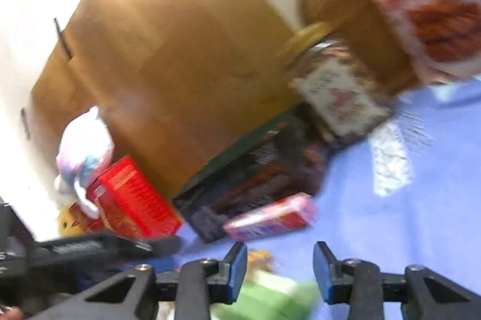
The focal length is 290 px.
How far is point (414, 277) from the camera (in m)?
0.079
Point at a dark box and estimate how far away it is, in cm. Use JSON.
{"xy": [280, 160], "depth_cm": 30.1}
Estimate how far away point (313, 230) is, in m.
0.257
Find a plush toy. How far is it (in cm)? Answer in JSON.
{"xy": [86, 146], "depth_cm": 48.6}
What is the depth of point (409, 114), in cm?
28.9
